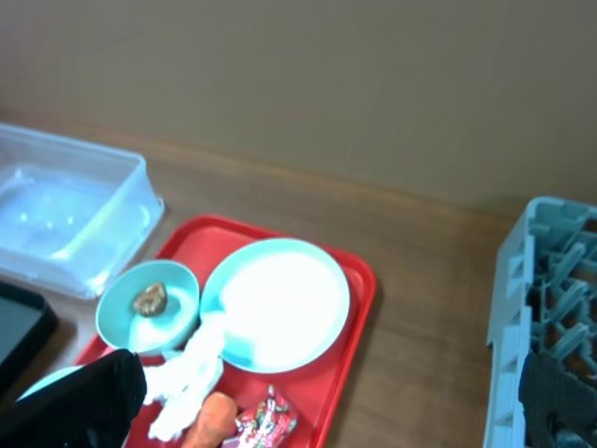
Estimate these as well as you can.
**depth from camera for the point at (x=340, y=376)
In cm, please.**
44.6

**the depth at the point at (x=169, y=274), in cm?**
52.5

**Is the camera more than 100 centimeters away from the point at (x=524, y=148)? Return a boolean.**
false

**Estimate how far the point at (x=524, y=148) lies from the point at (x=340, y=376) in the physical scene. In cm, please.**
36.4

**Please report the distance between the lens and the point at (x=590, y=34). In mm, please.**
372

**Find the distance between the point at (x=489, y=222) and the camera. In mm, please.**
584

